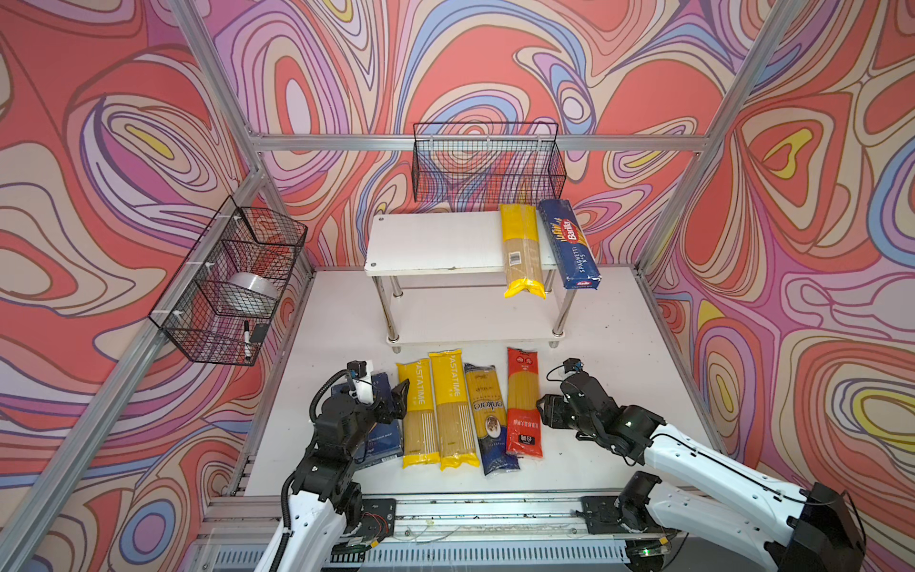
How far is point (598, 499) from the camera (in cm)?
76.9
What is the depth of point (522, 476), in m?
0.809
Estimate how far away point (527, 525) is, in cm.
74.6
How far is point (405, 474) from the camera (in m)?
0.809
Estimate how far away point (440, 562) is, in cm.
70.4
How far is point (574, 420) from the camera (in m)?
0.690
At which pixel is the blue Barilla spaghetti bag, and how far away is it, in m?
(581, 275), 0.689 m
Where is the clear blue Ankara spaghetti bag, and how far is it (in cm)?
(498, 450), 81.8 cm
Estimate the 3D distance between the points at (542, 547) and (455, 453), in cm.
25.5
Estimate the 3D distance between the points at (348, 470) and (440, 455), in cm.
27.4
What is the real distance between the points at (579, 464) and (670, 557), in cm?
22.8
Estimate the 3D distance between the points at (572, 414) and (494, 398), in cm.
24.6
